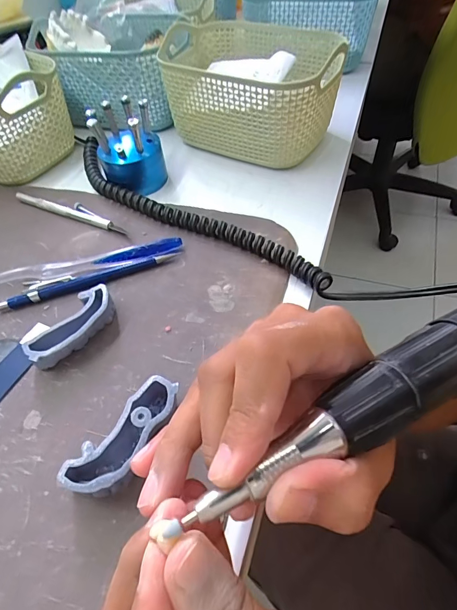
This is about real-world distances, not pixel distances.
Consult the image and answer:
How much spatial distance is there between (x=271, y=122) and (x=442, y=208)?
1.313 meters

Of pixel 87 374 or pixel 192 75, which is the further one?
pixel 192 75

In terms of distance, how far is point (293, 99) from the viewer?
0.303 metres

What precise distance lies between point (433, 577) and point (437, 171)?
1394mm

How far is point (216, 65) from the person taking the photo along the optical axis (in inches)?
16.09

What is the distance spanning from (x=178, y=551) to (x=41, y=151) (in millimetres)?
393

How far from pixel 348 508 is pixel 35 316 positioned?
24.2cm

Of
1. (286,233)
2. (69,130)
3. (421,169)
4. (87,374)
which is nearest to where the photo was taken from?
(87,374)

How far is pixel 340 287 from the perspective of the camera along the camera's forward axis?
1277 mm

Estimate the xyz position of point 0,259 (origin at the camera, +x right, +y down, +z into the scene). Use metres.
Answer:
(-0.192, -0.038, 0.311)

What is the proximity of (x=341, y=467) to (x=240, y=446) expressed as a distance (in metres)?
0.034

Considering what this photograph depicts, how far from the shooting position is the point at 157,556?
0.109m

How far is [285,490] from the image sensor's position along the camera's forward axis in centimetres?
11.2

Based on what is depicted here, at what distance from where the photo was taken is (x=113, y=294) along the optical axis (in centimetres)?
27.7

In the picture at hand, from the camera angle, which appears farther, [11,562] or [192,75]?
[192,75]

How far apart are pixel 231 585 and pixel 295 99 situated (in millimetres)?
320

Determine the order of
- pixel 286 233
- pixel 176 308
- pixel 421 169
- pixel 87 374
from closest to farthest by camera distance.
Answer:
pixel 87 374
pixel 176 308
pixel 286 233
pixel 421 169

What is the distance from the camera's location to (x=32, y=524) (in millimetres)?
185

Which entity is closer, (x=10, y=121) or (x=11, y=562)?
(x=11, y=562)

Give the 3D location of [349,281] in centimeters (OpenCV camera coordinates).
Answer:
(41.1, -8.0, 128.0)

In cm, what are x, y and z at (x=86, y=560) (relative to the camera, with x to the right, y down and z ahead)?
(-6.7, 12.1, 17.4)

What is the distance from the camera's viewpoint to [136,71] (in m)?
0.373

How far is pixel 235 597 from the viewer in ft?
0.362
